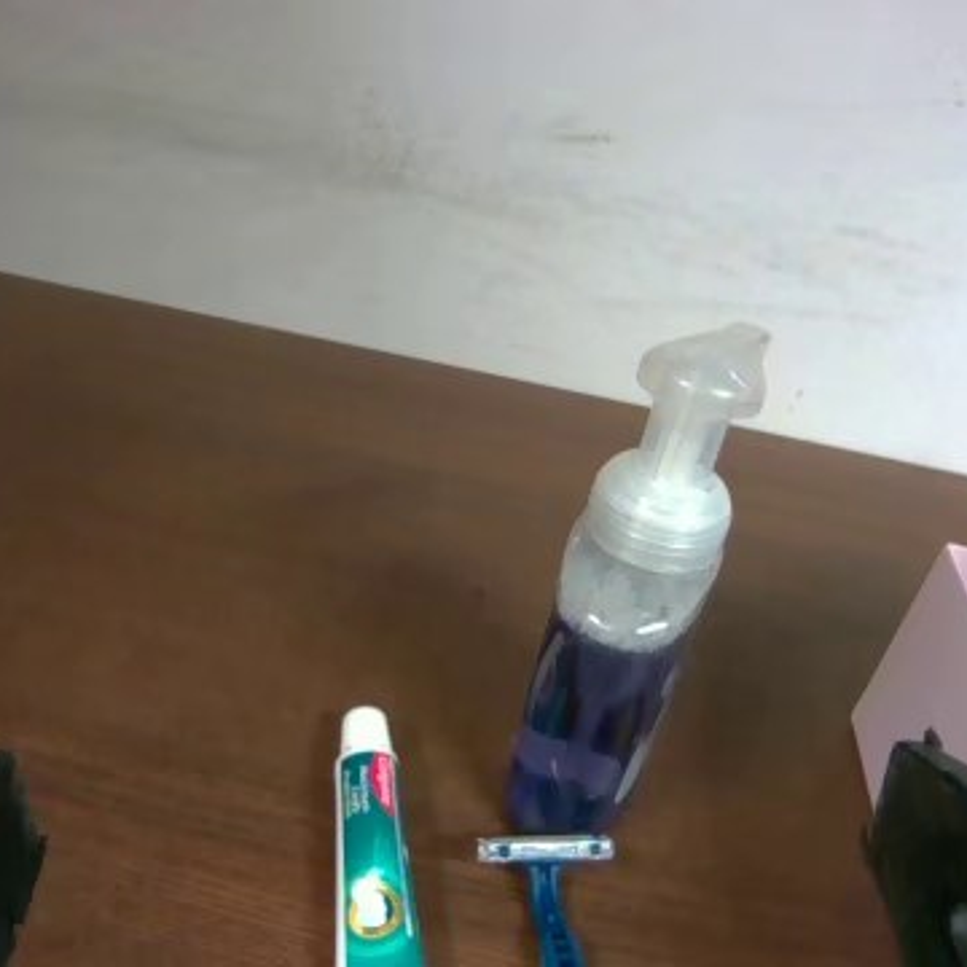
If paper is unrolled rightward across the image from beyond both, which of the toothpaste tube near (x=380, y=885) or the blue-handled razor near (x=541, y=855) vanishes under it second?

The blue-handled razor

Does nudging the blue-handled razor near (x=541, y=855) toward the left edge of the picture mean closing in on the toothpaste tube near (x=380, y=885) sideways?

Yes

